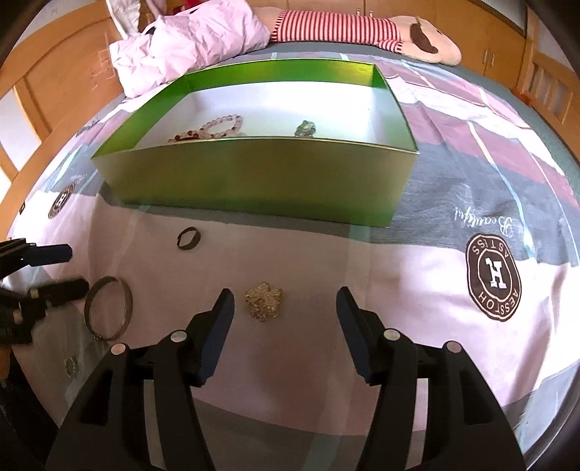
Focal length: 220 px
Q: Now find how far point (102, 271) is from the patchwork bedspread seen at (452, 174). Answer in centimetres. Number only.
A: 37.2
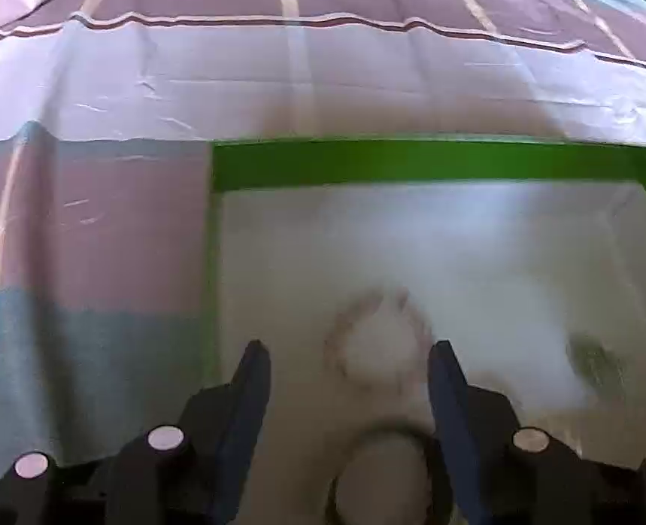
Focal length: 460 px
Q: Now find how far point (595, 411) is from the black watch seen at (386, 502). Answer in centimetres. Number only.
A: 12.9
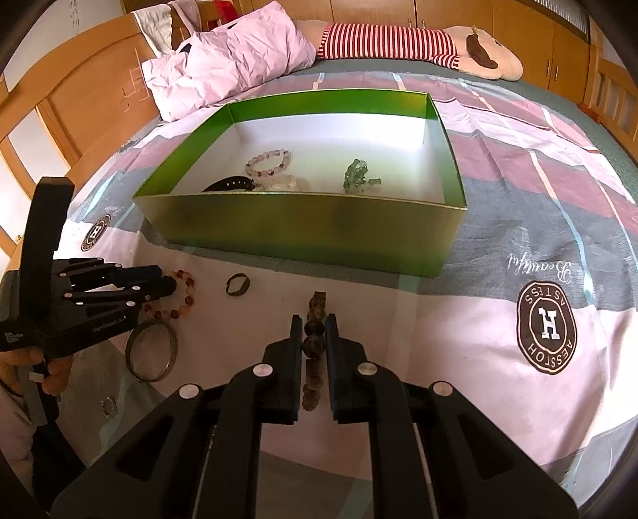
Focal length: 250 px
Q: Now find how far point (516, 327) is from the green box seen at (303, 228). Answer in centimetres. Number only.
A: 17.7
